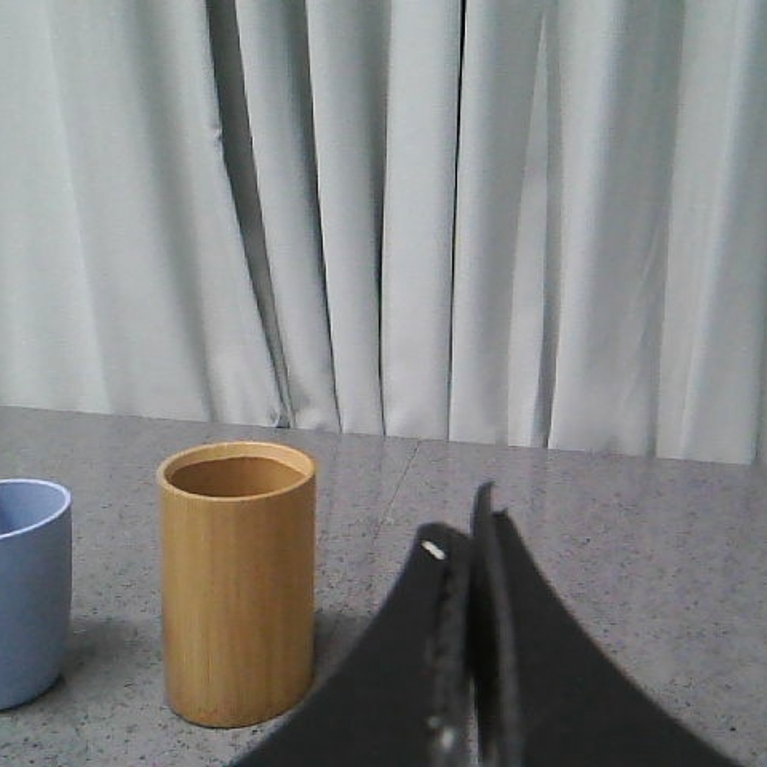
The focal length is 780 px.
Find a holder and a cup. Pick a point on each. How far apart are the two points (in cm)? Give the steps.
Holder: at (237, 580), depth ≈ 39.5 cm
Cup: at (2, 593), depth ≈ 39.7 cm
Offset in the image plane ≈ 11.7 cm
Depth offset = 39.7 - 39.5 = 0.2 cm
Total distance = √(offset in the image plane² + depth offset²) = √(11.7² + 0.2²) = 11.7 cm
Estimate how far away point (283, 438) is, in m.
0.836
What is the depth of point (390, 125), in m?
0.783
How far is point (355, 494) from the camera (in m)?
0.710
